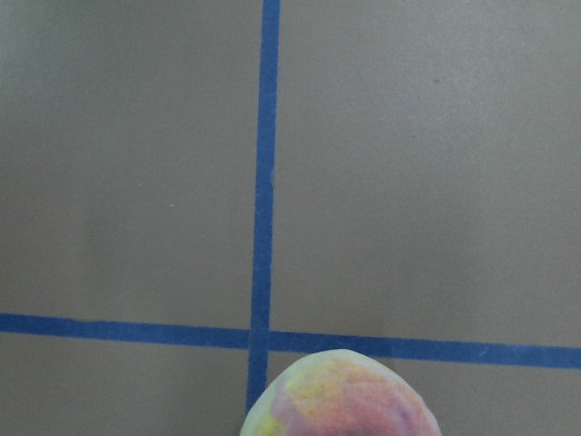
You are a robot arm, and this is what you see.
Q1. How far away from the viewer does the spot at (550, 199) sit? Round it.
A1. 21 cm

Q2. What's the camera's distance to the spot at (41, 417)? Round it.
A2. 22 cm

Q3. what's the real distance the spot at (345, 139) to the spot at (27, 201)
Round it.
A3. 18 cm

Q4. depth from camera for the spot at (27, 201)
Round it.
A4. 24 cm

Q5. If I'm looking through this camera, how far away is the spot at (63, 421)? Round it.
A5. 22 cm

